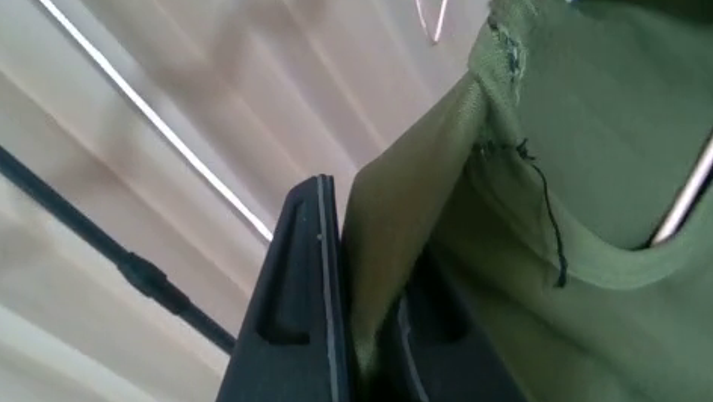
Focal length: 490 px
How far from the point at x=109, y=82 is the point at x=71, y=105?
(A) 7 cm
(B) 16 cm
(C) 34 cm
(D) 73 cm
(A) 7 cm
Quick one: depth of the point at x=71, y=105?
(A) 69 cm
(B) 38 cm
(A) 69 cm
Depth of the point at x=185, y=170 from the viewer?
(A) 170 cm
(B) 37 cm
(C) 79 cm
(C) 79 cm
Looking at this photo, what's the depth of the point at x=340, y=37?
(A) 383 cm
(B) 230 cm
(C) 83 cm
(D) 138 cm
(C) 83 cm
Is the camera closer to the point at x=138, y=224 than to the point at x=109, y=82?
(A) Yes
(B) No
(B) No
